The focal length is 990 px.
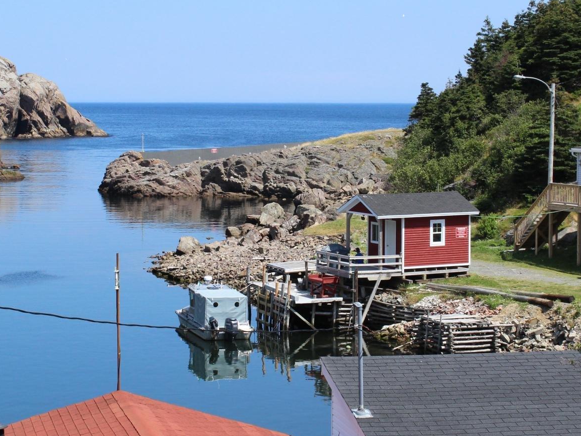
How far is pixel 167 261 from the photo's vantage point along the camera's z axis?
69569 mm

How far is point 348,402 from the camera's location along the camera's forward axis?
785 inches

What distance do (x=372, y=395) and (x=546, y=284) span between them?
26.7 meters

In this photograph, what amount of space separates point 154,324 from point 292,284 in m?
8.17

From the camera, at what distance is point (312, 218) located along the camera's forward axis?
256ft

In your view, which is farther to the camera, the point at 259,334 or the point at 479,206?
the point at 479,206

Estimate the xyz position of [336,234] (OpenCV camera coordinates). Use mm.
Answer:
(3278, 1223, 71577)

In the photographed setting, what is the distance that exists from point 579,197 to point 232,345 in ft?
58.7

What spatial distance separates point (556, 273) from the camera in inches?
1854

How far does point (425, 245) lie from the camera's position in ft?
162

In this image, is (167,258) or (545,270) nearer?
(545,270)

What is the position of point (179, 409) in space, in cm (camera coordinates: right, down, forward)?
(-238, 410, 2118)

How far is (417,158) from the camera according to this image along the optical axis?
254 ft

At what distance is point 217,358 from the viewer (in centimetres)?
4711

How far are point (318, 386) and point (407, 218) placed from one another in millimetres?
10908

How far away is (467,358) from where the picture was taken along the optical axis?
72.7 ft

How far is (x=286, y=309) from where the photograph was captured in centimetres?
5041

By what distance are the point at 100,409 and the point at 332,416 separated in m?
5.25

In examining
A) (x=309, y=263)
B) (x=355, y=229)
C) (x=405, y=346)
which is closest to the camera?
(x=405, y=346)

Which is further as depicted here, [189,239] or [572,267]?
[189,239]

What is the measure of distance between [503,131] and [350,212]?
23.4m

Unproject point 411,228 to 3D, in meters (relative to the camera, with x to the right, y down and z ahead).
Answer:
(5.96, 0.54, 49.17)

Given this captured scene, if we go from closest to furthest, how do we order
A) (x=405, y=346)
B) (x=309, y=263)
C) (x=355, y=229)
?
(x=405, y=346), (x=309, y=263), (x=355, y=229)
